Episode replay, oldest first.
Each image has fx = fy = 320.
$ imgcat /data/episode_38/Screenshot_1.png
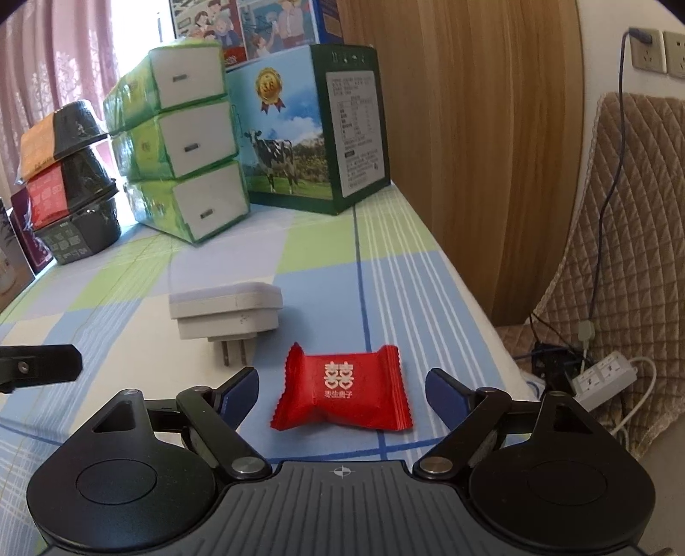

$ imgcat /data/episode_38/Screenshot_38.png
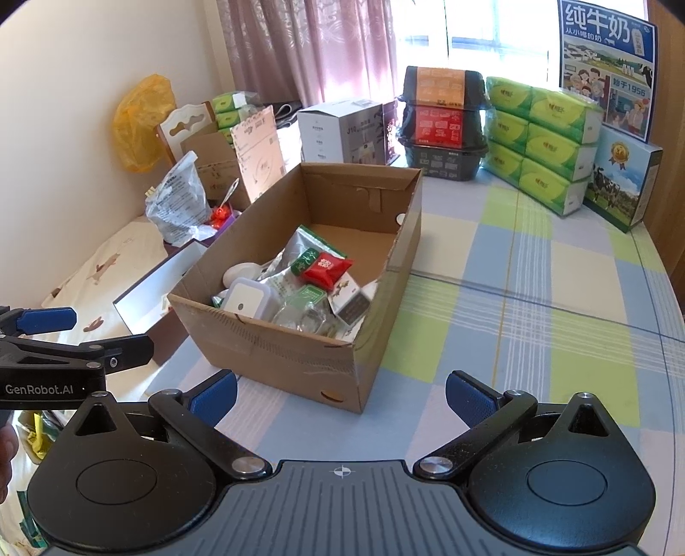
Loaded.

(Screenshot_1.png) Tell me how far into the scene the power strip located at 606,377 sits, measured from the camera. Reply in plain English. In camera coordinates, the power strip located at 606,377 has a depth of 35.9cm.
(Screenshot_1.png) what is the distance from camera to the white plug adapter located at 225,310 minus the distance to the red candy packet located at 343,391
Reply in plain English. Compared with the red candy packet located at 343,391, the white plug adapter located at 225,310 is farther from the lens by 2.3cm.
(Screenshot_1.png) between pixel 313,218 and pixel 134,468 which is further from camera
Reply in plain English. When pixel 313,218 and pixel 134,468 are compared by camera distance, the farther is pixel 313,218.
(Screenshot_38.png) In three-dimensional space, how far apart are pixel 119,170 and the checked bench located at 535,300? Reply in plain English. The estimated distance from the checked bench located at 535,300 to pixel 119,170 is 178.7cm.
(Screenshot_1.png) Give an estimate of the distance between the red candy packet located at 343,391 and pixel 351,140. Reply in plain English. The direct distance between the red candy packet located at 343,391 and pixel 351,140 works out to 29.8cm.
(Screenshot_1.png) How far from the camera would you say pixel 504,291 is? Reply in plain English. Relative to the camera, pixel 504,291 sits at a depth of 69.9cm.
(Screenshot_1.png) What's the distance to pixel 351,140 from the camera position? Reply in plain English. The distance from the camera to pixel 351,140 is 34.2cm.
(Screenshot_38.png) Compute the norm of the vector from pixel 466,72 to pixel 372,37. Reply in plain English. The 3D distance between pixel 466,72 and pixel 372,37 comes to 104.8cm.
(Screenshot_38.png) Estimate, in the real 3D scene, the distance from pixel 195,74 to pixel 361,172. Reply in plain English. The vector from pixel 195,74 to pixel 361,172 has a length of 180.5cm.
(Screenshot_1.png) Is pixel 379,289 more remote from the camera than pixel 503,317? no
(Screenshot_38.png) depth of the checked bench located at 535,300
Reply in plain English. The distance between the lens and the checked bench located at 535,300 is 41.1cm.
